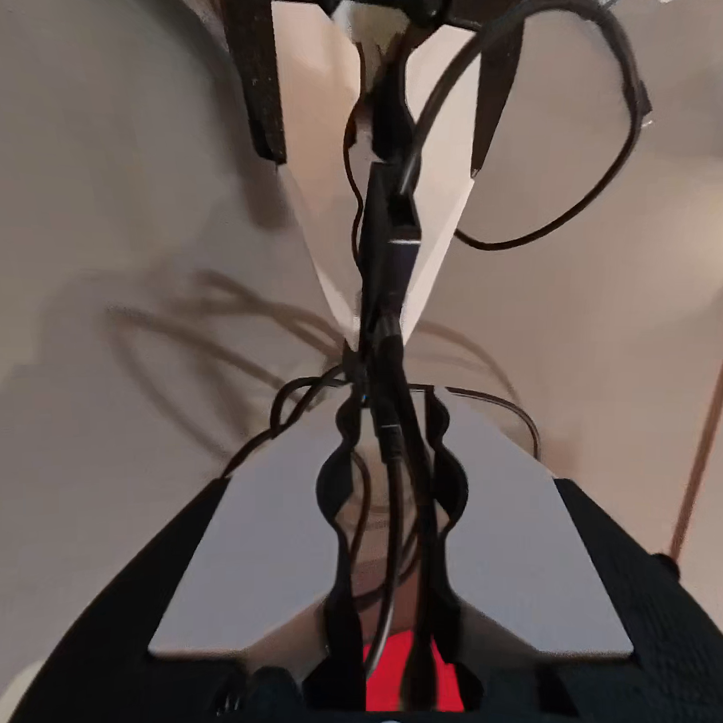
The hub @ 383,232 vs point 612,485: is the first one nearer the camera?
Yes

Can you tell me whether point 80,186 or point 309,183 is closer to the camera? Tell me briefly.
Point 309,183, it seems.

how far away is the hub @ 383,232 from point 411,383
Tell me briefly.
Roughly 17.5 centimetres in a straight line.

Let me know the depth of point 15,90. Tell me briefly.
It's 22.1 centimetres away.

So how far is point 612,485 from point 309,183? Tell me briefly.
Close to 38.3 centimetres.

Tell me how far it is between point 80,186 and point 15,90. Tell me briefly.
Close to 3.8 centimetres.

